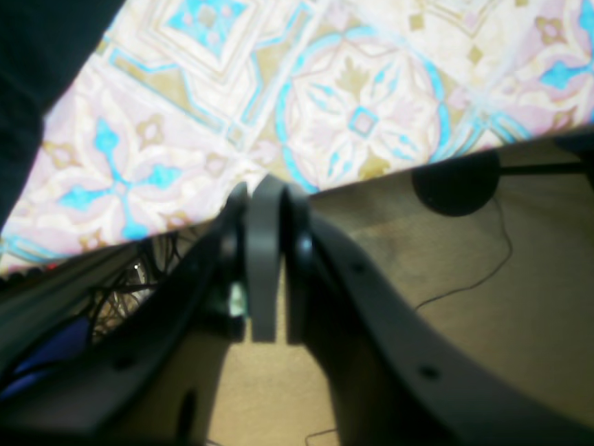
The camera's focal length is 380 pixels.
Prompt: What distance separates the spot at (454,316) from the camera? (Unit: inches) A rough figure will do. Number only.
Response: 42

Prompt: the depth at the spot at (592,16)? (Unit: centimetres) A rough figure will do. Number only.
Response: 20

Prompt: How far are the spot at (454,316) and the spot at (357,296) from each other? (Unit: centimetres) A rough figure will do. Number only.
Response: 110

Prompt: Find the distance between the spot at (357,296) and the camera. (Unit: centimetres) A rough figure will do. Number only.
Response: 7

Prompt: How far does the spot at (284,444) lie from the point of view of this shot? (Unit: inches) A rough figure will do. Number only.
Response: 42

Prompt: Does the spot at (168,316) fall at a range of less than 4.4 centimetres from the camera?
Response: No.

